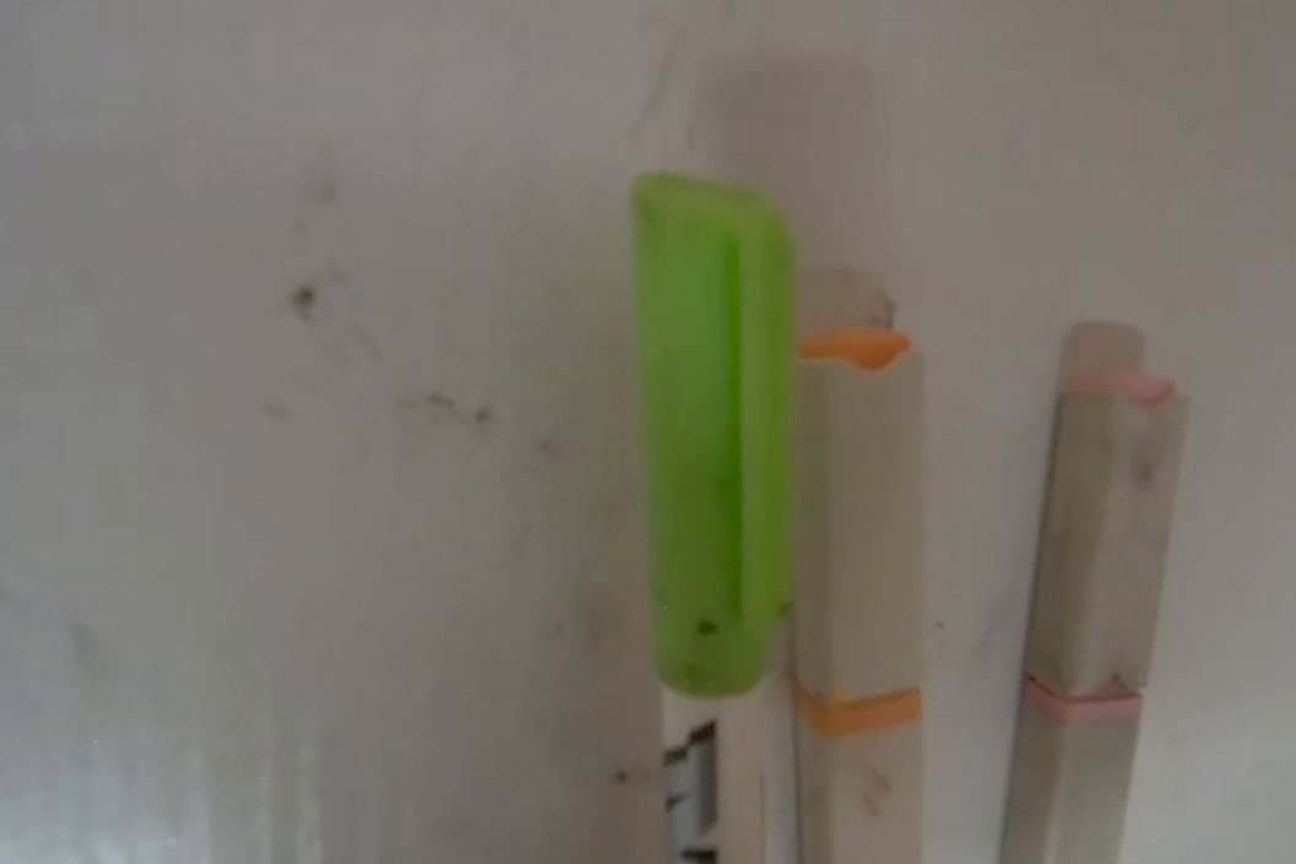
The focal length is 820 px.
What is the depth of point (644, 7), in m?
0.077
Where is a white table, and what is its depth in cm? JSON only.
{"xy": [20, 599], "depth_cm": 7.0}
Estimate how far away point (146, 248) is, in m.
0.068
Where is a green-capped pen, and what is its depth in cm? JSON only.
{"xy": [706, 830], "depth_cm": 8.1}
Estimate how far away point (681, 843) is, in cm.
8.2
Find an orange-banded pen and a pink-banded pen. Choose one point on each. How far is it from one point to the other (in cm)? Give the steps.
Orange-banded pen: at (860, 854), depth ≈ 10.0 cm
Pink-banded pen: at (1058, 854), depth ≈ 11.3 cm
Offset across the image ≈ 3.0 cm
Depth offset = 11.3 - 10.0 = 1.3 cm
Distance = sqrt(offset across the image^2 + depth offset^2) = sqrt(3.0^2 + 1.3^2) = 3.3 cm
